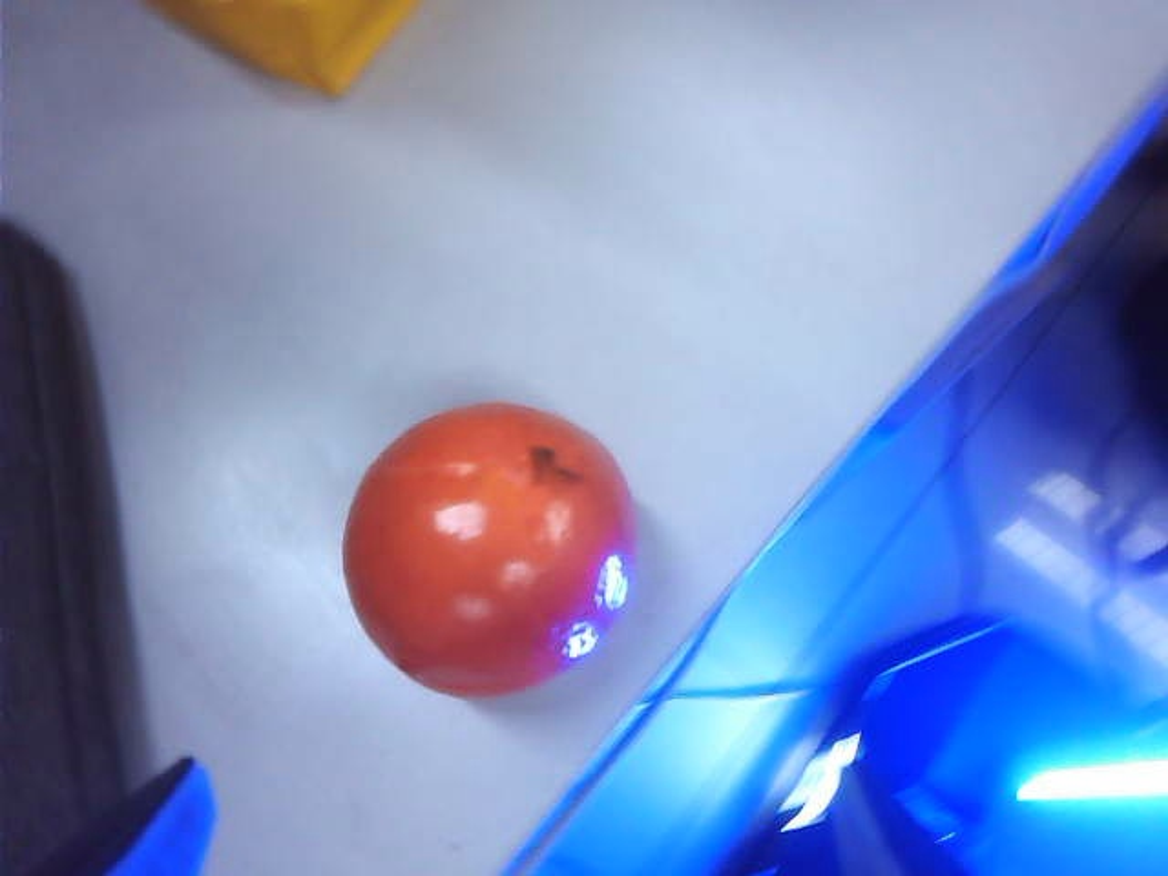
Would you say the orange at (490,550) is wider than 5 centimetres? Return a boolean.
true
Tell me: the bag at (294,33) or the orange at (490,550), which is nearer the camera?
Looks like the orange.
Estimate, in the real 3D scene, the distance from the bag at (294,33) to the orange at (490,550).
About 214 millimetres apart.
